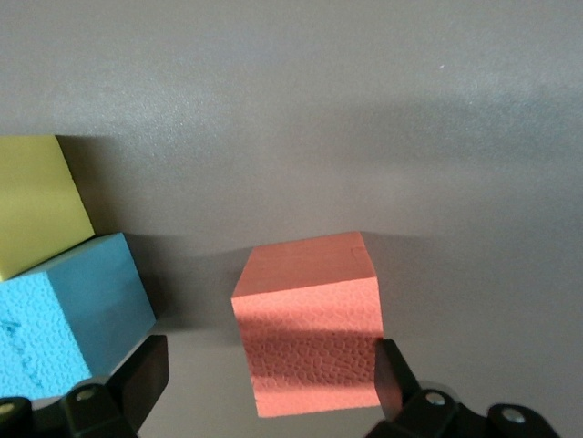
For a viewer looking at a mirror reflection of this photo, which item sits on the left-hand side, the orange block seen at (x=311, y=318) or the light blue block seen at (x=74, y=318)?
the orange block
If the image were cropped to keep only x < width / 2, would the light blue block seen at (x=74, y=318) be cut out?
no
